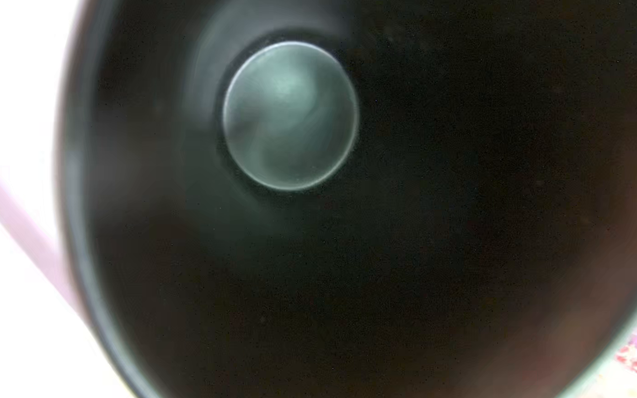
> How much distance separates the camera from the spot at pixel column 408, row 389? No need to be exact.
0.07 meters
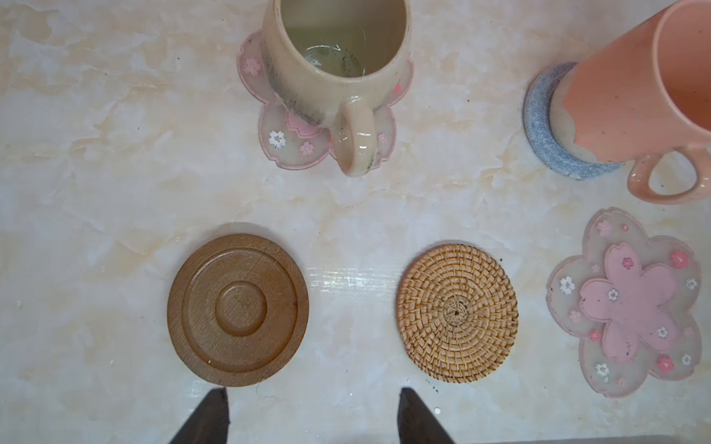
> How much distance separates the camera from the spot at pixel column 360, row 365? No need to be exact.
0.28 meters
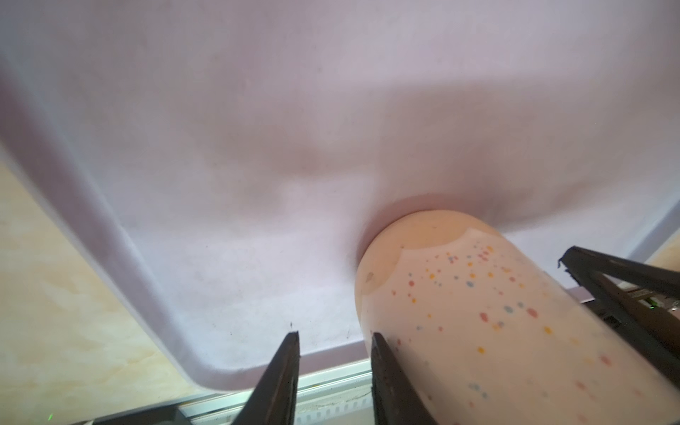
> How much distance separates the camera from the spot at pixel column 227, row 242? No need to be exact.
0.12 meters
